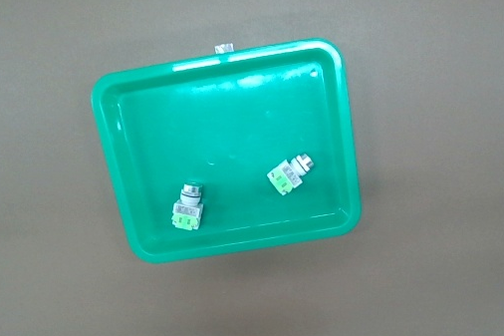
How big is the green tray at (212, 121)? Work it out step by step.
Real span ≈ 32.9 cm
Opposite edges: (111, 173), (352, 132)
Span in the image = √((352 - 111)² + (173 - 132)²) = 244 px
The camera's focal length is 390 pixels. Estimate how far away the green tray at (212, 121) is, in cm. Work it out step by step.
Depth = focal length × real span / span in the image = 390 × 32.9 / 244 = 52.6 cm
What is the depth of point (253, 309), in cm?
60.5
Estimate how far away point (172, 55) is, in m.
0.513
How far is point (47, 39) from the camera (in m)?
0.507
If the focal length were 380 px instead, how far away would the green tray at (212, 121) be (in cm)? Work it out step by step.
Depth = focal length × real span / span in the image = 380 × 32.9 / 244 = 51.2 cm
